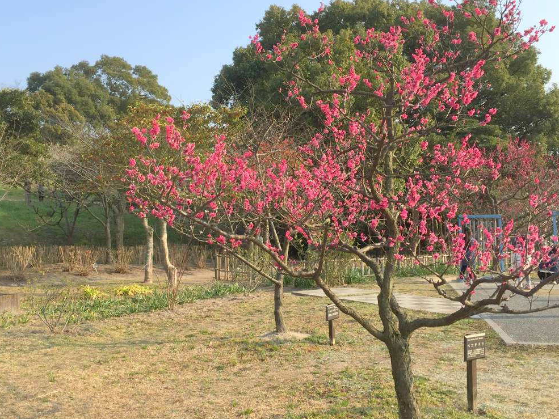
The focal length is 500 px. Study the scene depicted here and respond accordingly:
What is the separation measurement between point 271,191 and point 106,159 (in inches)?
410

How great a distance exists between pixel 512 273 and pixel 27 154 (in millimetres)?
15777

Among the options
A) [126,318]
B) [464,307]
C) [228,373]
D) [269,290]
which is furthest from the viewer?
[269,290]

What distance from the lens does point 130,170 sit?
4.43 metres

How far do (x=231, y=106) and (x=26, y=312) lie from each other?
13386mm

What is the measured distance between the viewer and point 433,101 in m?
6.17

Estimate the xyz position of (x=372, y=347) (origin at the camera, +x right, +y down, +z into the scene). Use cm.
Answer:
(119, 178, 646)

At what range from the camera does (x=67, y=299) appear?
919cm

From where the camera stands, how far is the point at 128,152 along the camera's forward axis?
499 inches

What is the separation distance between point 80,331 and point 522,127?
73.0ft

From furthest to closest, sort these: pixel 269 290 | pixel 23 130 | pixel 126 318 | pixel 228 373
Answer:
pixel 23 130 → pixel 269 290 → pixel 126 318 → pixel 228 373

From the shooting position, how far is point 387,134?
11.6ft

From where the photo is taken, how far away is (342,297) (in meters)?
10.6

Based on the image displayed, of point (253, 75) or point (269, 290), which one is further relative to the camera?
point (253, 75)

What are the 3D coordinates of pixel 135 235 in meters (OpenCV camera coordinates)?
(-7.28, 1.29, 25.02)

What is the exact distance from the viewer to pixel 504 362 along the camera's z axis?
18.4 ft

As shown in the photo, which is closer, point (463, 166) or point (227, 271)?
point (463, 166)

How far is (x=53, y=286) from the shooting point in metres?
9.71

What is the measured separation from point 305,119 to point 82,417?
1487 cm

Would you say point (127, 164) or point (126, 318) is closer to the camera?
point (126, 318)

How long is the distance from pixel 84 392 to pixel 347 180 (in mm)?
3807

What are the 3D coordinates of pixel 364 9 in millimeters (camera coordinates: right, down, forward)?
(3797, -8961, 22460)

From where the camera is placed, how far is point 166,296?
10032mm
